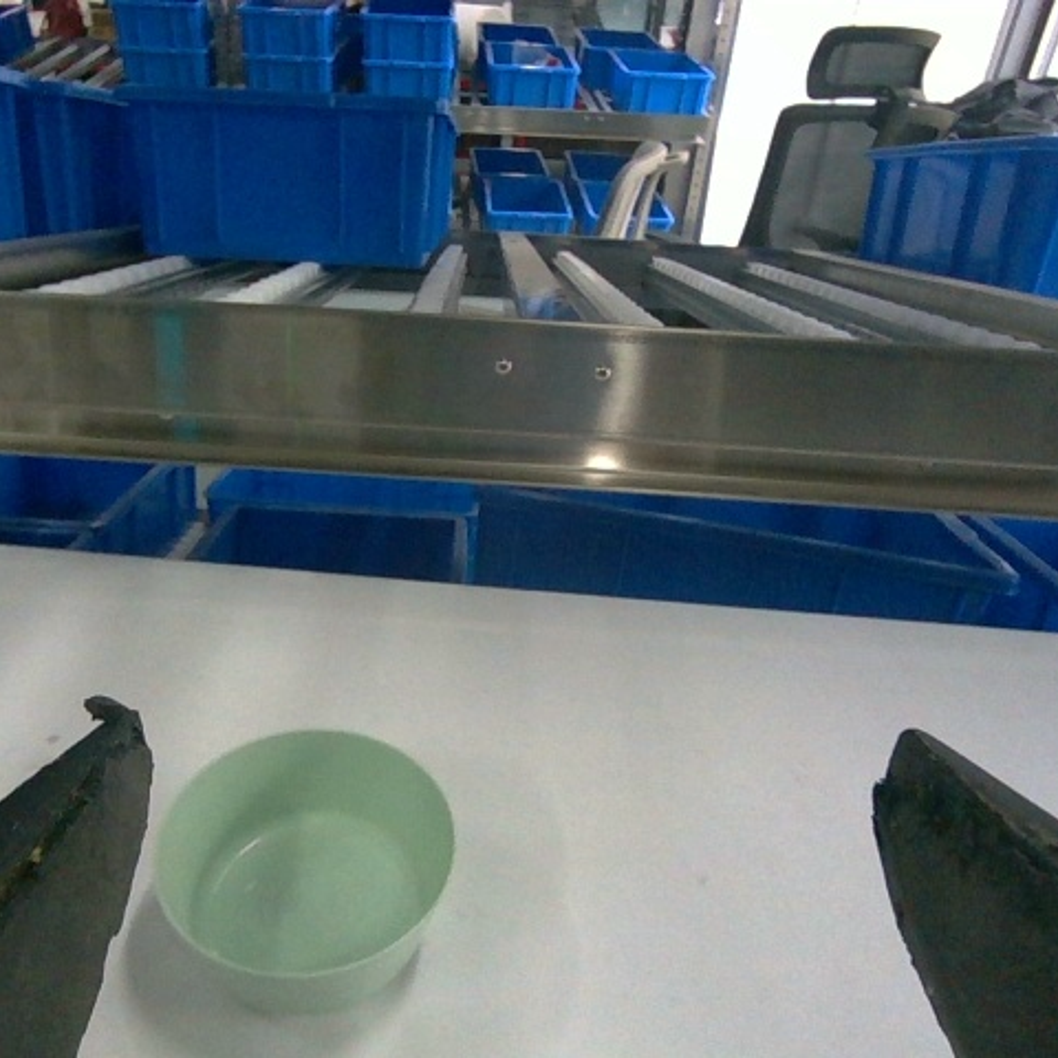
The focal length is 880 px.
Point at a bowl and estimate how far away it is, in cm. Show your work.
Position in the image: (305, 867)
Opposite edges: (215, 962), (406, 754)
Span in pixels = √((406 - 215)² + (962 - 754)²) = 282 px
Real span ≈ 11.4 cm
Depth = focal length · real span / span in pixels = 880 · 11.4 / 282 = 35.6 cm
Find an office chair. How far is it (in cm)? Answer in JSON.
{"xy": [829, 122], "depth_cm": 187.0}
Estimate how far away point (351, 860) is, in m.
0.395
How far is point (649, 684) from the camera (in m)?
0.518
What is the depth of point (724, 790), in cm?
44.7
